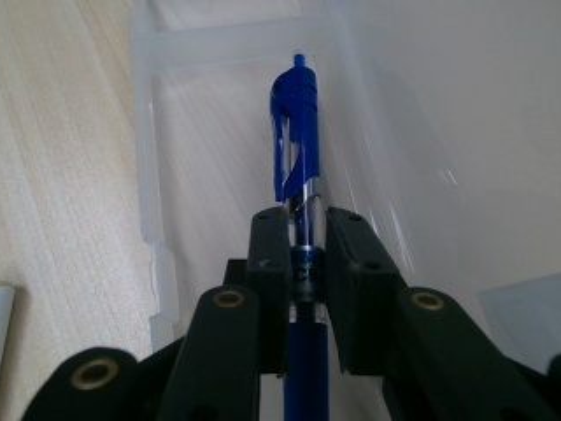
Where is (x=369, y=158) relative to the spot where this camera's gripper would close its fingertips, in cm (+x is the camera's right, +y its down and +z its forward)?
(2.8, -2.6, 3.1)

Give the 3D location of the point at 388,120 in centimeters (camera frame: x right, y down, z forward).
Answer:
(4.2, -3.5, 14.9)

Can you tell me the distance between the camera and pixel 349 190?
13.9 cm

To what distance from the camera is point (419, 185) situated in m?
0.141

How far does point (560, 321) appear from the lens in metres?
0.128

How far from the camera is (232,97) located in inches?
5.83

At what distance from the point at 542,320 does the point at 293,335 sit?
9.3 cm

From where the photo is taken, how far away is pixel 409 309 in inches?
2.58

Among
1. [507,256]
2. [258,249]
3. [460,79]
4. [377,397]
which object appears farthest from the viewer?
[460,79]

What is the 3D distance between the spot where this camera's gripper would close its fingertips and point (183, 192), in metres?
0.047

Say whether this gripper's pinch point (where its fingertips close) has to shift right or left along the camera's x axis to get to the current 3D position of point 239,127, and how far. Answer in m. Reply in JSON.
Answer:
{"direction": "left", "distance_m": 0.021}

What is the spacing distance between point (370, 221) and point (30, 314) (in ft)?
0.381

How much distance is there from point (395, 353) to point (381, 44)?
0.134 meters

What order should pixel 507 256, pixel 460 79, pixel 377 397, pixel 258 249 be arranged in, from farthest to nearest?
pixel 460 79 > pixel 507 256 > pixel 377 397 > pixel 258 249

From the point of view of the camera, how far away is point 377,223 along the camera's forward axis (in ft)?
0.443

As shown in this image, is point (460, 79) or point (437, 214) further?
point (460, 79)

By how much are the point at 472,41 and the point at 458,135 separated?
0.048 meters

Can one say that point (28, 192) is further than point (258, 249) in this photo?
Yes

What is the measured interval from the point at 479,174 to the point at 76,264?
0.481ft

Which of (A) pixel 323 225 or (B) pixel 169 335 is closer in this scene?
(A) pixel 323 225

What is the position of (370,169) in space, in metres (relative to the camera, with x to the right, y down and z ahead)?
(0.033, -0.015, 0.142)

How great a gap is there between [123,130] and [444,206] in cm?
12.1

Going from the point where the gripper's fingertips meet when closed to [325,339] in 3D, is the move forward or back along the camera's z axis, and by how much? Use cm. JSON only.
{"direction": "back", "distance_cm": 2.4}

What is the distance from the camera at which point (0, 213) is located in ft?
0.417

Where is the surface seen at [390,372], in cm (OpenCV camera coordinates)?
(2.0, 3.0, 7.1)

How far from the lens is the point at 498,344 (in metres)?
0.124

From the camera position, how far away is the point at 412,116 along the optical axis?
0.494 ft
